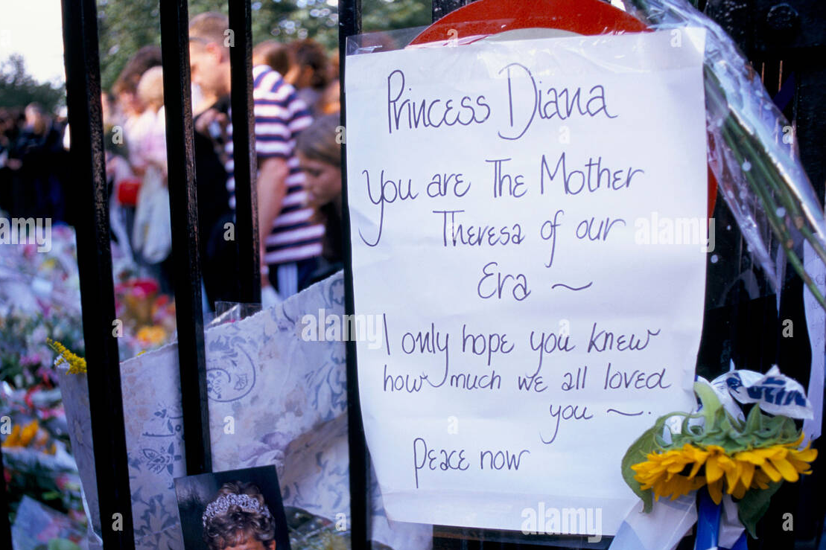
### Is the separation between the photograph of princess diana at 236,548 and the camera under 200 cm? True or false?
true

